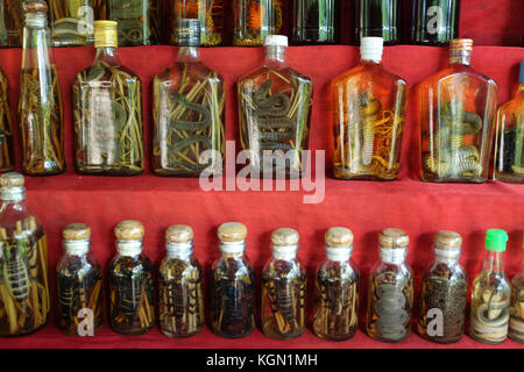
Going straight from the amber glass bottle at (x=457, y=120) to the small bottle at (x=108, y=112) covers 44.8cm.
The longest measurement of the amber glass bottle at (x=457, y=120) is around 18.4cm.
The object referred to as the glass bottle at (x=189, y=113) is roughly 20.2cm long.
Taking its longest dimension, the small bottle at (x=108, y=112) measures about 19.9cm.
